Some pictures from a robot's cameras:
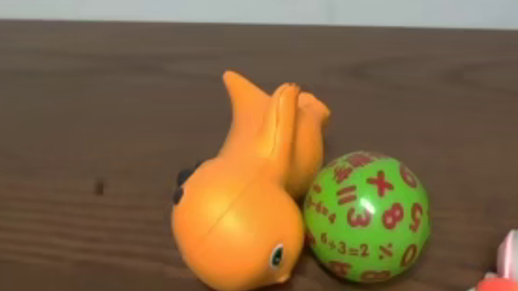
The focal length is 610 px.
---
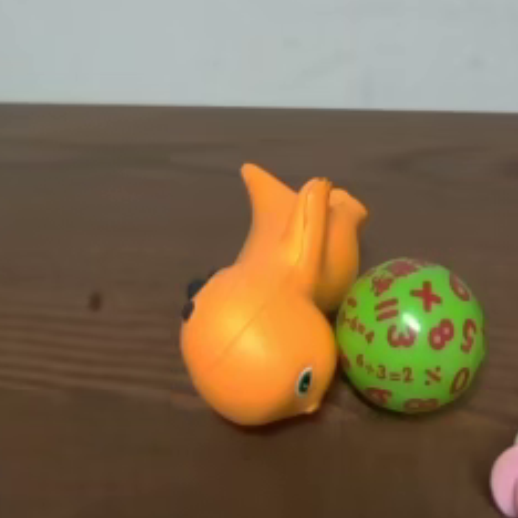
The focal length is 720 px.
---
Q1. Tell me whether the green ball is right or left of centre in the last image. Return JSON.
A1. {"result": "right"}

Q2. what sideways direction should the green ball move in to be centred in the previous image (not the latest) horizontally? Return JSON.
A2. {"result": "left"}

